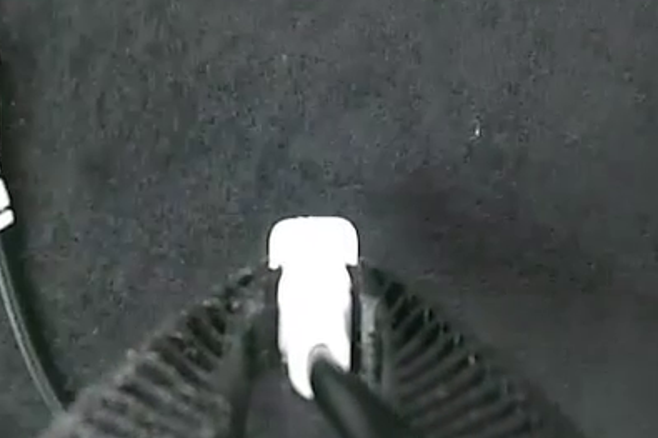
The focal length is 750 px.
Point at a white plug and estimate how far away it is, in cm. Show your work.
Location: (314, 252)
Opposite edges: (279, 308), (350, 308)
Size in pixels = 350 - 279 = 71 px
Actual size ~ 1.1 cm
Depth = focal length * actual size / size in pixels = 750 * 1.1 / 71 = 11.6 cm
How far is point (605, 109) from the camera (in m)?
0.175
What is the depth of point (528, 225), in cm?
17.8
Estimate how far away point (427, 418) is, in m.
0.090
